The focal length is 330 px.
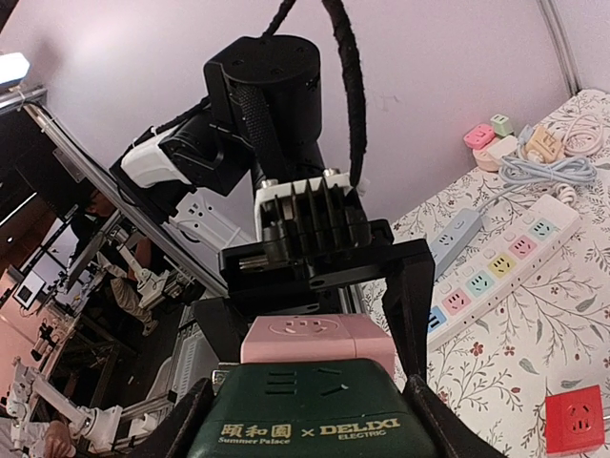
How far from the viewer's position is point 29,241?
3.333m

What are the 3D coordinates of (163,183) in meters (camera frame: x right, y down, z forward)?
(-0.207, -0.064, 0.440)

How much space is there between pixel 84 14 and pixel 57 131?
10.05 inches

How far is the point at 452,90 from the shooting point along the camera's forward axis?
0.579 m

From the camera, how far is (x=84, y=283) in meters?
3.175

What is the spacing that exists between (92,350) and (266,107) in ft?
12.333

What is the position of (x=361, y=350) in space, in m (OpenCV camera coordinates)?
(0.021, 0.045, 0.113)

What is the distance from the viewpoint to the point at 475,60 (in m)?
0.545

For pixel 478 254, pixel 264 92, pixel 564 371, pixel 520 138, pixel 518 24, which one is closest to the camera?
pixel 264 92

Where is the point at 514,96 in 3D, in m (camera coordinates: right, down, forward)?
(0.466, -0.292, 0.584)

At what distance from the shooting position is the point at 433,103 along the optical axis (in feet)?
1.948

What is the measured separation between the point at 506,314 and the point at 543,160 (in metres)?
0.271

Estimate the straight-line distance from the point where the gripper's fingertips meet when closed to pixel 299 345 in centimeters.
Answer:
2.3

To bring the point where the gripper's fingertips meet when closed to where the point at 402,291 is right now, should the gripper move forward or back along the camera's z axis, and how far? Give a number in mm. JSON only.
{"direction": "forward", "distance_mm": 78}

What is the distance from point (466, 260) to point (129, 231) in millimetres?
871

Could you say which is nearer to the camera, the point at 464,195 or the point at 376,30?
the point at 376,30

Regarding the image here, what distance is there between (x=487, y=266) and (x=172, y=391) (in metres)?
0.758

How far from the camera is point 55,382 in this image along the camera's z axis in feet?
7.750

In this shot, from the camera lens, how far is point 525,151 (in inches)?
18.24

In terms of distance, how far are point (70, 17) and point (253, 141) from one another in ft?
2.062

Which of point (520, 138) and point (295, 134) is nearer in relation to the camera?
point (295, 134)

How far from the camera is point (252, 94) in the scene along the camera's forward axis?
0.534 ft

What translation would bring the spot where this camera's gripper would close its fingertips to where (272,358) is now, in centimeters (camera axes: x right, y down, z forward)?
(-1.3, -0.6, 1.7)

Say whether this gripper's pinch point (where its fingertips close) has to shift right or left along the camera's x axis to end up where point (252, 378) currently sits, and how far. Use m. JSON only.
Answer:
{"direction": "left", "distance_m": 0.017}

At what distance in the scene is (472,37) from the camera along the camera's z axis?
520mm

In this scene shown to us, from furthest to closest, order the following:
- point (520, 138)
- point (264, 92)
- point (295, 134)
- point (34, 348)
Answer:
point (34, 348)
point (520, 138)
point (295, 134)
point (264, 92)

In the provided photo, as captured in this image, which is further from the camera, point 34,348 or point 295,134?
point 34,348
